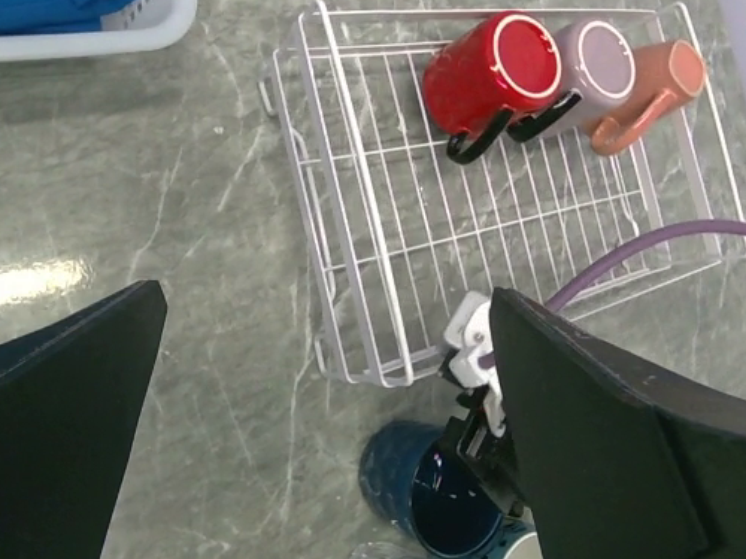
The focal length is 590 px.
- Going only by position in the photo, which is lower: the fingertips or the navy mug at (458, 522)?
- The navy mug at (458, 522)
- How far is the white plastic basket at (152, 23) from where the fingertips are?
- Approximately 30.6 cm
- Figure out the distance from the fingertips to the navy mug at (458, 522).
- Approximately 37.3 cm
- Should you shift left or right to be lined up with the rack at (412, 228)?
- Right
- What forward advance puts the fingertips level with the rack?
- Approximately 26.5 cm
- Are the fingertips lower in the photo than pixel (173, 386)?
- No
